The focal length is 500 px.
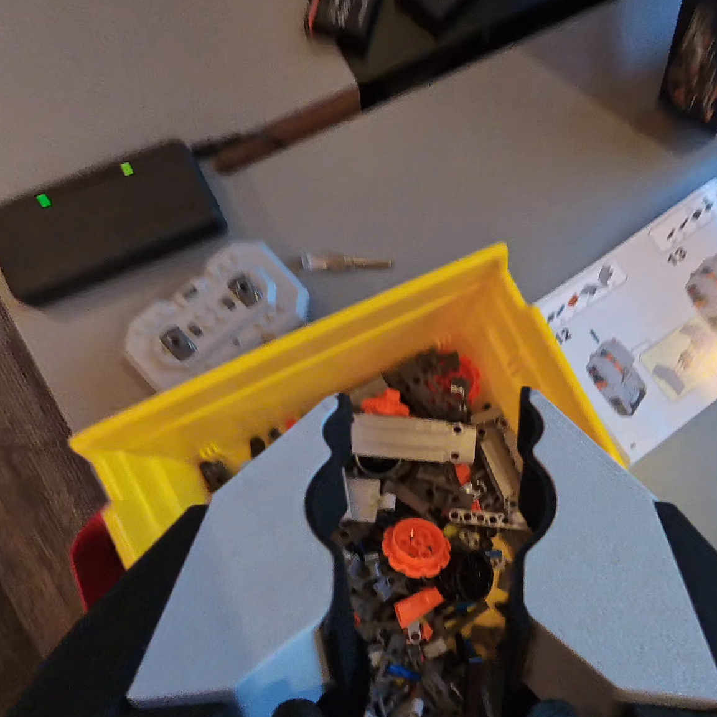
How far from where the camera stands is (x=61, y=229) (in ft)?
1.147

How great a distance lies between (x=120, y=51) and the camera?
0.405 metres

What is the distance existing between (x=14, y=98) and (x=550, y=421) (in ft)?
1.392

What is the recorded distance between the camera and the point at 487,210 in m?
0.360

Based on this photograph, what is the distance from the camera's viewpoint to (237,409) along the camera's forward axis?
0.884ft

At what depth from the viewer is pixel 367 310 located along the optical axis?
239mm

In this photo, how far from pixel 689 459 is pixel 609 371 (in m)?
0.082

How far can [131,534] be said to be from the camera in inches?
8.79

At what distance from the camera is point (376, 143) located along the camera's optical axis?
37.8 cm

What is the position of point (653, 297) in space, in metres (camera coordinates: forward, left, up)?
(0.330, -0.207, 0.040)

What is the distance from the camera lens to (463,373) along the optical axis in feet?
1.036

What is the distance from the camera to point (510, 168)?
36.7 cm

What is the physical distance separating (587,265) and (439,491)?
0.191 metres

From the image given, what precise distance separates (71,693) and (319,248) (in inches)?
12.49

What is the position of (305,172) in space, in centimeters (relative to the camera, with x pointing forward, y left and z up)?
(37.5, 2.9, 12.0)

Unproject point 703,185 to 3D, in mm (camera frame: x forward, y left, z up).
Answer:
(336, -241, 117)

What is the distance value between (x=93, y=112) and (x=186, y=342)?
0.615 ft
